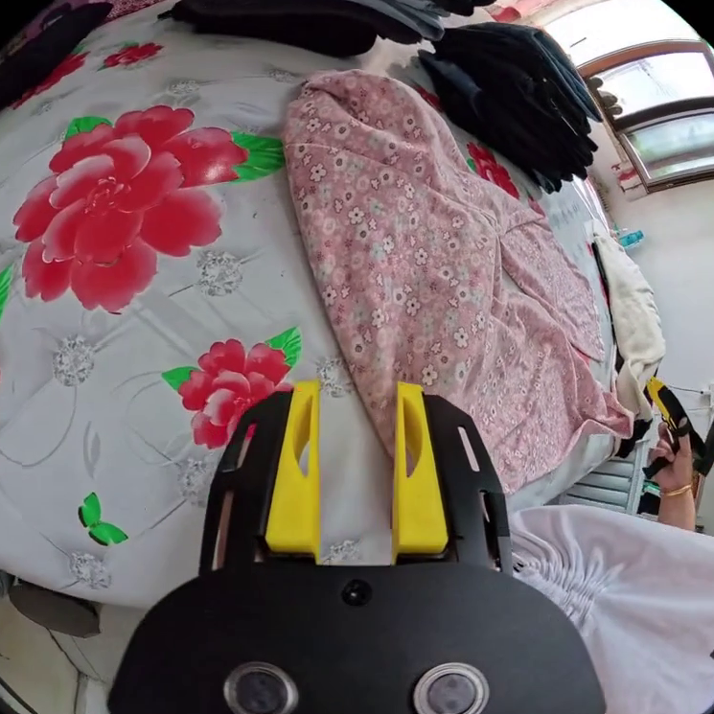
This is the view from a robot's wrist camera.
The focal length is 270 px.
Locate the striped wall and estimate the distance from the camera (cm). I don't see a striped wall.
